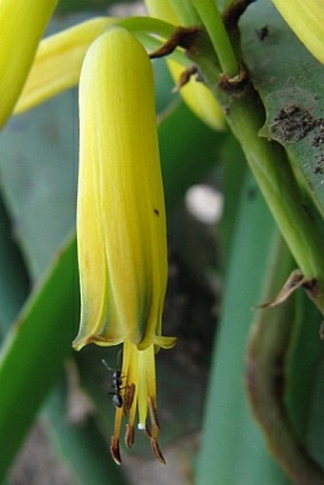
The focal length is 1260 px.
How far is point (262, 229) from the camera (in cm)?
15.7
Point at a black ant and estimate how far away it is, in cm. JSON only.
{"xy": [115, 385], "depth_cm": 11.0}
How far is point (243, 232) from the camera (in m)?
0.161
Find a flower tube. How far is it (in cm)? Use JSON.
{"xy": [123, 221], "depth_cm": 10.4}
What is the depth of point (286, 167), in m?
0.107
